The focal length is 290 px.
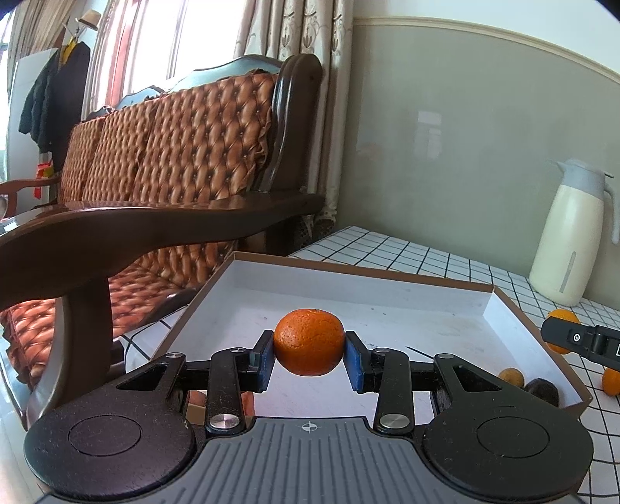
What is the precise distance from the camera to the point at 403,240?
2.034 feet

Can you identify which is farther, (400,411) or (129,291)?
(129,291)

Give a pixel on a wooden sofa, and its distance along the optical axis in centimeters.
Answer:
(174, 163), 65.1 centimeters

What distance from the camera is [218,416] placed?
62mm

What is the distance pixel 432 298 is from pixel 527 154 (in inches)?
17.69

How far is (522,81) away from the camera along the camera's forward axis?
1.340ft

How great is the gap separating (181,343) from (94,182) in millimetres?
1130

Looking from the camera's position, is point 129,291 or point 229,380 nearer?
point 229,380

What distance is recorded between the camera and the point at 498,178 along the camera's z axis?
0.51m

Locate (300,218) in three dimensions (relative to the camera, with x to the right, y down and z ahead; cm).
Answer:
(-2.4, -11.6, 67.7)

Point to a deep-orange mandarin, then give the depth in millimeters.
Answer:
(309, 341), 126 millimeters

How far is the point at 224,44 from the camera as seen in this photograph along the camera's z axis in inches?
32.10

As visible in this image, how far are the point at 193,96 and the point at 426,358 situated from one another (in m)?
0.79

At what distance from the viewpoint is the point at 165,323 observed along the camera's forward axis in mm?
258

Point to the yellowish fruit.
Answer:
[512,376]

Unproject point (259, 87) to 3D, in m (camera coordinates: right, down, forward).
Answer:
(-0.111, -0.396, 0.541)

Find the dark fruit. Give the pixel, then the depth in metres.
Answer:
[543, 392], 0.163 metres

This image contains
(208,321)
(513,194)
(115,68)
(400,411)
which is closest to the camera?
(400,411)

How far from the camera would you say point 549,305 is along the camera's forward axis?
387mm

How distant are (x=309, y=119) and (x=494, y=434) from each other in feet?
2.21

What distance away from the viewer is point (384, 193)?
655mm

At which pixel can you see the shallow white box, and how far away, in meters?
[388, 299], 0.329 meters
